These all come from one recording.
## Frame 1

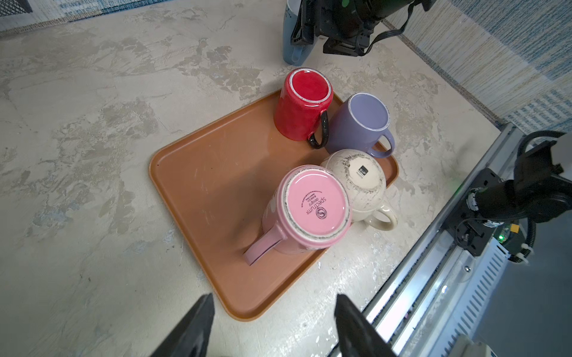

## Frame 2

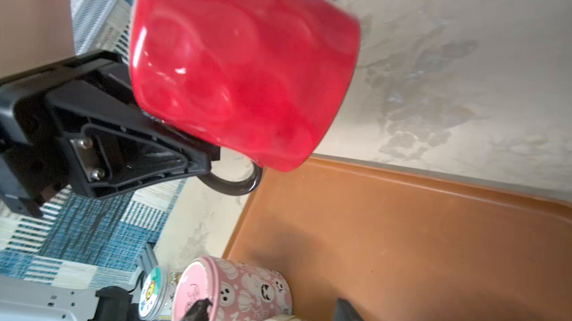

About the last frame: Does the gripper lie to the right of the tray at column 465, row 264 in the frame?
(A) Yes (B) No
B
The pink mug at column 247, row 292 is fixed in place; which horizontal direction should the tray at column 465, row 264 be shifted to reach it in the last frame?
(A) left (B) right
A
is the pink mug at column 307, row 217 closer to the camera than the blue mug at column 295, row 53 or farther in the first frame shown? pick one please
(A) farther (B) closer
B
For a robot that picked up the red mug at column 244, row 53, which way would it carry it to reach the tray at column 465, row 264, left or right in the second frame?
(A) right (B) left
A
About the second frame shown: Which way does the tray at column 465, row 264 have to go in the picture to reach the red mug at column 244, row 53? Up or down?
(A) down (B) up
B
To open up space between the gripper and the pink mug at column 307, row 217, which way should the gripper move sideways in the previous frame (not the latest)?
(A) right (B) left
B
